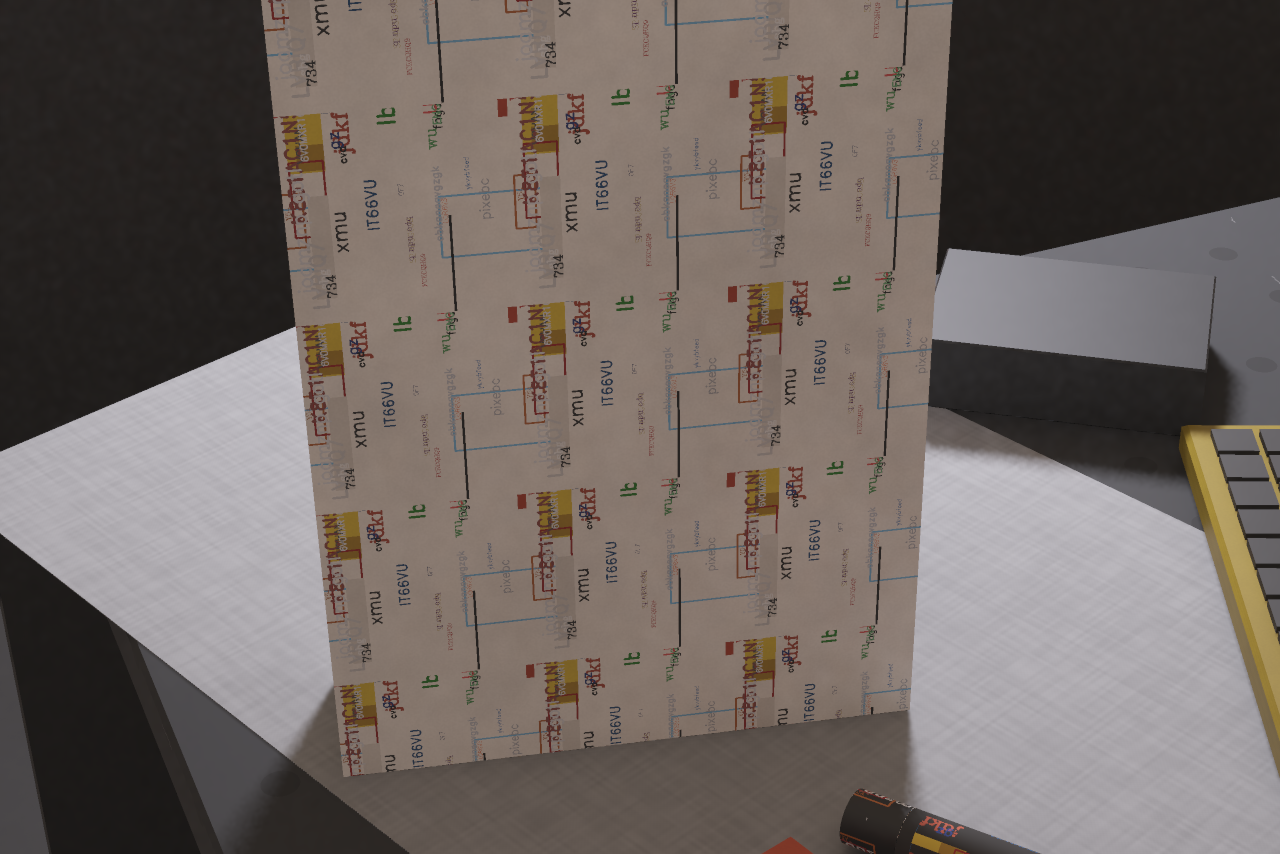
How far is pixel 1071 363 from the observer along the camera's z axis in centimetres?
93.0

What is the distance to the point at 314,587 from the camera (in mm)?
854

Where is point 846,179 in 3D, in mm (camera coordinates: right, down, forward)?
(61, -73, 677)

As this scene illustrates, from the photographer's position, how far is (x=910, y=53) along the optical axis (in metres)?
0.66

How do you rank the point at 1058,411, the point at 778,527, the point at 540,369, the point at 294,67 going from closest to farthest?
the point at 294,67
the point at 540,369
the point at 778,527
the point at 1058,411

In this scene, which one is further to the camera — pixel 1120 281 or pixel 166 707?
pixel 1120 281

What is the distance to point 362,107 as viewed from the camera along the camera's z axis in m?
0.64

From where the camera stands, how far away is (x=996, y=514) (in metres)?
0.89

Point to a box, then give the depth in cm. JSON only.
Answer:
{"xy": [1071, 341], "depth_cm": 93.8}

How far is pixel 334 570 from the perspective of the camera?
0.72 metres

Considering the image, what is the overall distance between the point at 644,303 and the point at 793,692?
0.529 feet

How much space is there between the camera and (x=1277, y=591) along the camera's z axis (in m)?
0.81

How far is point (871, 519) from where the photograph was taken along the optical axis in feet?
2.44

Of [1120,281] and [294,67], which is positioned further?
[1120,281]

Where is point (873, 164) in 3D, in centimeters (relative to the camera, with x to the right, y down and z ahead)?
(6.8, -7.7, 67.6)

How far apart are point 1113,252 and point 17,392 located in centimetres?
59.1

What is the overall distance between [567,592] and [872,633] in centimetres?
10.6

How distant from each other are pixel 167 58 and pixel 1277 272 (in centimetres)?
56.8
